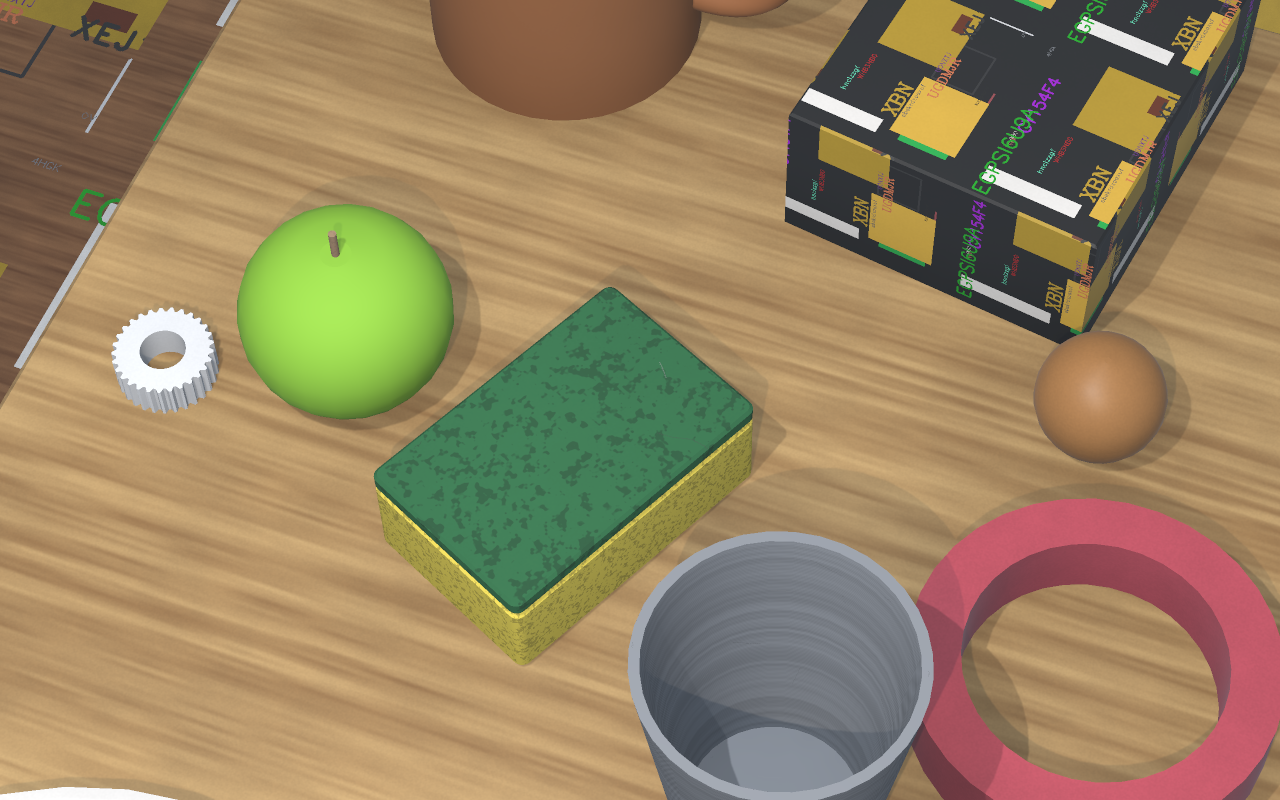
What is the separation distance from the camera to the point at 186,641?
879 mm

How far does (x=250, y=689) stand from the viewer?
2.854ft

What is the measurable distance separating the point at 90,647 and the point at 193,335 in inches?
4.17

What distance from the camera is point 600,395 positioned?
877mm

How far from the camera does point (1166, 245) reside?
0.950 meters

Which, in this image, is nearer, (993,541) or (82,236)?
(993,541)

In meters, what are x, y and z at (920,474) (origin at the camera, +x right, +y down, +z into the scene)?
(0.085, 0.023, 0.905)

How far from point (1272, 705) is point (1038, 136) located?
0.616ft

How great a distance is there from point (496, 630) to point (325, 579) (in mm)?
59

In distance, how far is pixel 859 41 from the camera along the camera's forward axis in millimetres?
925

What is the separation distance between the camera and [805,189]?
936mm

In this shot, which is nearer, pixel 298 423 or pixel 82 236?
pixel 298 423

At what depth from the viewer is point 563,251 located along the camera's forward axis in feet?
3.126

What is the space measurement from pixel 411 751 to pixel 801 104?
9.04 inches

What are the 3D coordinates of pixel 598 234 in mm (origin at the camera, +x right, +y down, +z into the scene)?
(-13, -53, 956)

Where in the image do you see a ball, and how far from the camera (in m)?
(1100, 397), 0.876 m

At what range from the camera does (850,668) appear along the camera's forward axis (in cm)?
82.0

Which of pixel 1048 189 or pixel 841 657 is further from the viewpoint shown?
pixel 1048 189
